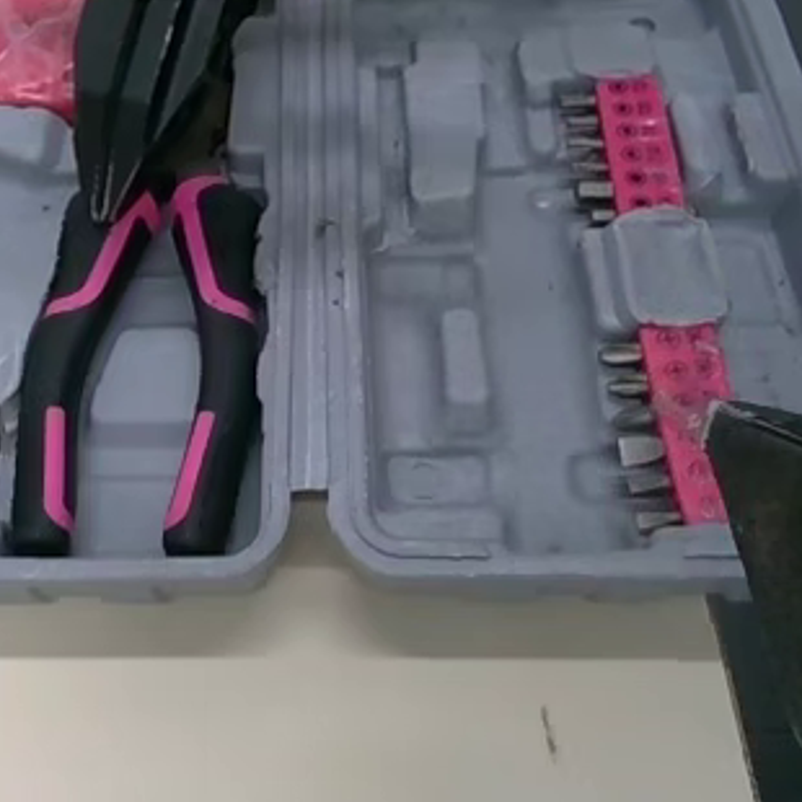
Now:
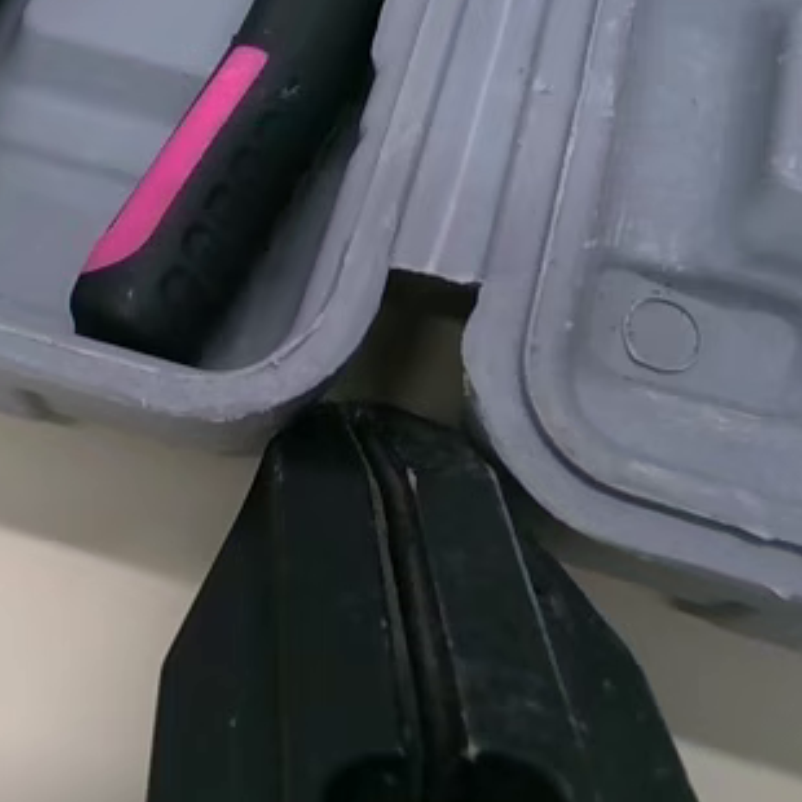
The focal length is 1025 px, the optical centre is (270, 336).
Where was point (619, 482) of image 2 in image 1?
[400, 552]
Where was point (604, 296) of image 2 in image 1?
[393, 470]
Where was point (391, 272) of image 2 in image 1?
[292, 493]
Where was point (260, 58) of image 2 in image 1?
[211, 415]
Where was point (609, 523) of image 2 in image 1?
[401, 569]
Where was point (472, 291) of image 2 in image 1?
[326, 491]
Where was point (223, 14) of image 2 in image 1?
[185, 389]
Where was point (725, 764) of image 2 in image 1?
[498, 661]
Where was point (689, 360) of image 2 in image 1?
[437, 489]
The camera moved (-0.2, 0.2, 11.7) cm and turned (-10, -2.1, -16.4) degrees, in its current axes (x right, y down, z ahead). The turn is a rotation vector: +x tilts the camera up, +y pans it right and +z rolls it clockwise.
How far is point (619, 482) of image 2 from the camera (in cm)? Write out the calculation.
In image 1: (400, 552)
Lens distortion: small
With the camera's turn undone = (400, 552) rotated by (10, 2.1, 16.4) degrees = (394, 405)
Shift in x = 394 - 619 = -225 px
Pixels from centre = 394 - 270 = 124 px
Depth = (focal length * move right - pixels from centre * move ahead) / shift = (1025 * (-0.2) - 124 * 11.7) / (-225) = (-205 - 1450.8) / (-225) = -1655.8 / (-225) = 7.4 cm
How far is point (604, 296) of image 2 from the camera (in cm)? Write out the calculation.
In image 1: (393, 470)
Lens distortion: small
With the camera's turn undone = (393, 470) rotated by (10, 2.1, 16.4) degrees = (412, 327)
Shift in x = 412 - 604 = -192 px
Pixels from centre = 412 - 270 = 142 px
Depth = (focal length * move right - pixels from centre * move ahead) / shift = (1025 * (-0.2) - 142 * 11.7) / (-192) = (-205 - 1661.4) / (-192) = -1866.4 / (-192) = 9.7 cm
